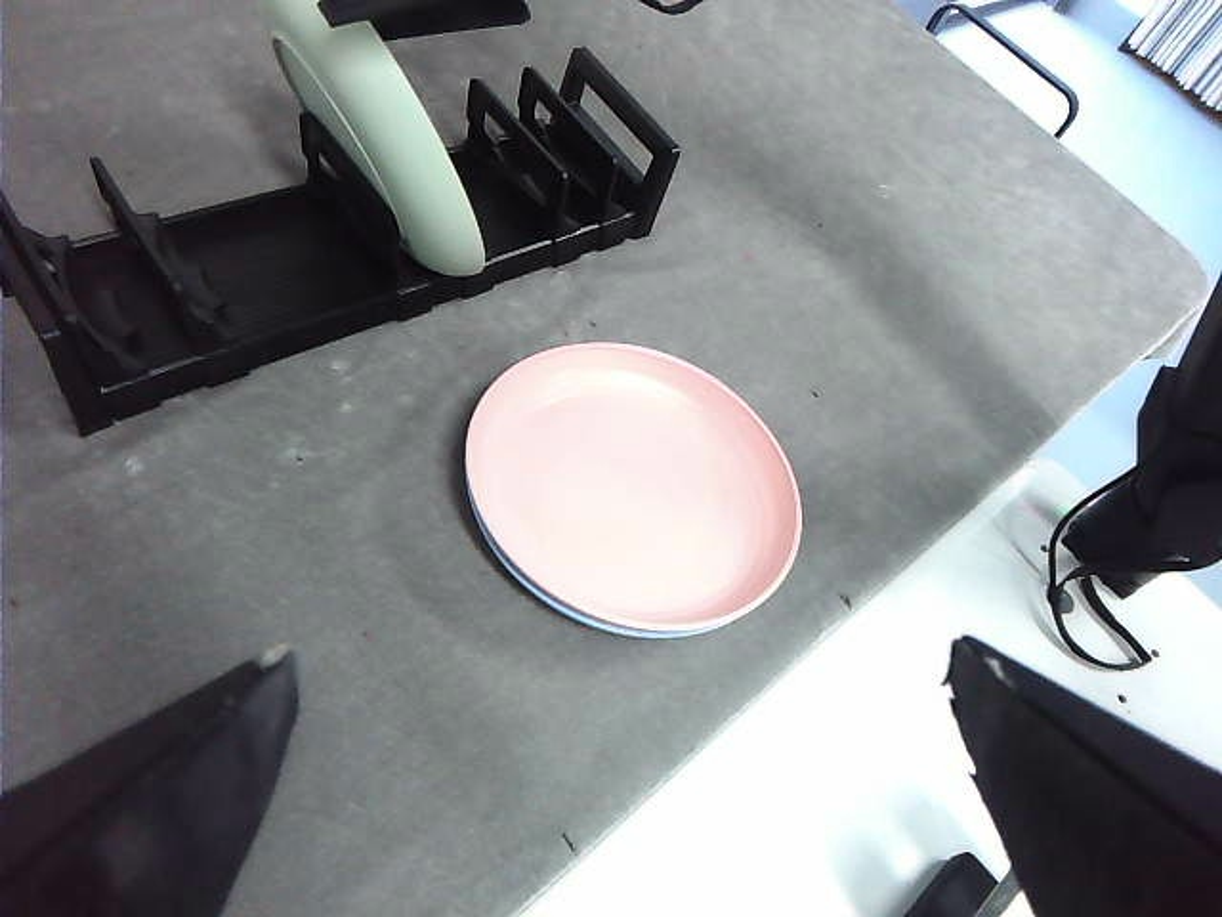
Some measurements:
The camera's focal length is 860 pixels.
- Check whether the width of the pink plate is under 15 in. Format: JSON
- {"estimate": true}
